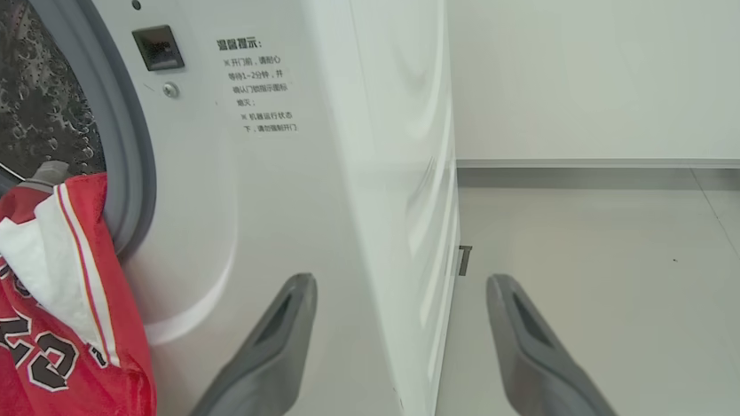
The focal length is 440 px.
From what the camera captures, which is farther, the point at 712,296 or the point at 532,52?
the point at 532,52

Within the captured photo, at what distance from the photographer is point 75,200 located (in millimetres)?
331

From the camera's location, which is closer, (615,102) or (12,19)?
(12,19)

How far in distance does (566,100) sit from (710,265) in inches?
15.20

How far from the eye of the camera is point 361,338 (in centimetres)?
32.9

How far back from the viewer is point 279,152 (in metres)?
0.25

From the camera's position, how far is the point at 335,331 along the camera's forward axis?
1.080 feet

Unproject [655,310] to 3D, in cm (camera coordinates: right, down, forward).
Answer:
(44.6, 15.7, 65.1)

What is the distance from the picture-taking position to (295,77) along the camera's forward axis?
22.8cm

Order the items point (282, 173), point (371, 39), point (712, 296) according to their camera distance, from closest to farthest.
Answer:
point (282, 173), point (371, 39), point (712, 296)

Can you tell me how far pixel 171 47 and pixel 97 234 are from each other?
0.545 ft

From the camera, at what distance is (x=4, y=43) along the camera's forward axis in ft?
2.05

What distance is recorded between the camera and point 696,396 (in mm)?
521

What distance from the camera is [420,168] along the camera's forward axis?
460mm

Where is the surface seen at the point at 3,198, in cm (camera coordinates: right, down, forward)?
(-34.2, -0.9, 40.9)

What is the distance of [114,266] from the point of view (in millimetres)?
346

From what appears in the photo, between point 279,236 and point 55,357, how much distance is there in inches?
11.47

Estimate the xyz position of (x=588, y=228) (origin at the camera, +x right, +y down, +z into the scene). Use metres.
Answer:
(0.422, 0.038, 0.840)

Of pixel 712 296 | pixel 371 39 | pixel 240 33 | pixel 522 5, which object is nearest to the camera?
pixel 240 33

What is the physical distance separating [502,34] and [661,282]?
0.51m

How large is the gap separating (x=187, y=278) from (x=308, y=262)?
0.422 feet

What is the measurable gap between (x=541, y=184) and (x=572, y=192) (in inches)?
2.86

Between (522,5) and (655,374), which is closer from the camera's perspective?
(655,374)
